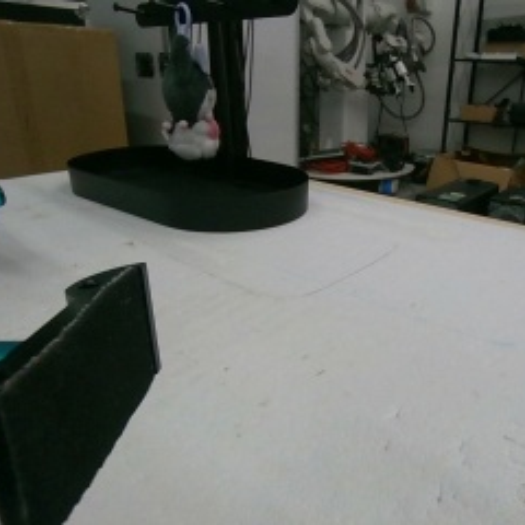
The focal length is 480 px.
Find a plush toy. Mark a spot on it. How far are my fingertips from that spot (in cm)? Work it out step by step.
Where the fingertips would meet: pixel (367, 289), depth ≈ 11.2 cm
Plush toy: pixel (189, 95), depth ≈ 47.8 cm
Forward = object depth - fingertip depth = 47.8 - 11.2 = 36.6 cm
Right of the fingertips ≈ -15.1 cm
Down from the fingertips ≈ -17.4 cm
Straight-line distance = √(forward² + right² + down²) = √(36.6² + (-15.1)² + (-17.4)²) = 43.2 cm
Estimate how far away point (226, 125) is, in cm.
53.6
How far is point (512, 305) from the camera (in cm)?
29.1
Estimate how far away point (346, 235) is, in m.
0.402
